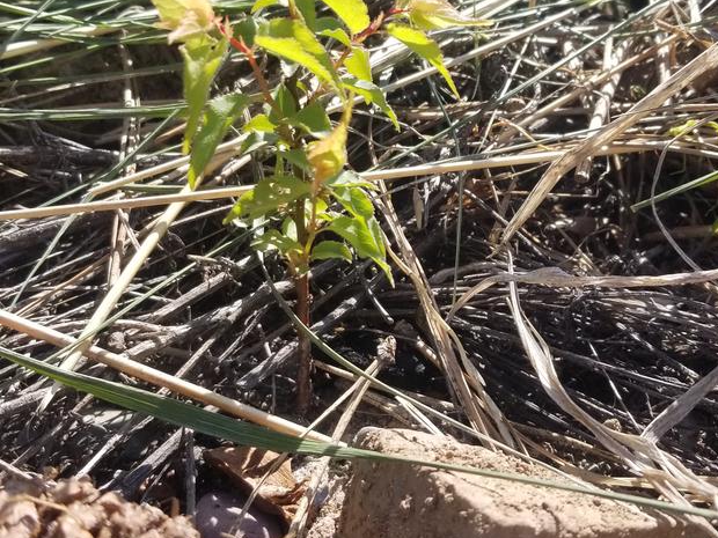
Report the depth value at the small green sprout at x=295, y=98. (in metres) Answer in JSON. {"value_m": 0.402}
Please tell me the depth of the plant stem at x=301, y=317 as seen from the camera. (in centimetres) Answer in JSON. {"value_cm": 43.1}
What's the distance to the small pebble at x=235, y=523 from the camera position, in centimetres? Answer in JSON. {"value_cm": 40.1}
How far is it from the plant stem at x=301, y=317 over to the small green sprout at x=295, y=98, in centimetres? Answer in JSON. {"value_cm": 6.7}
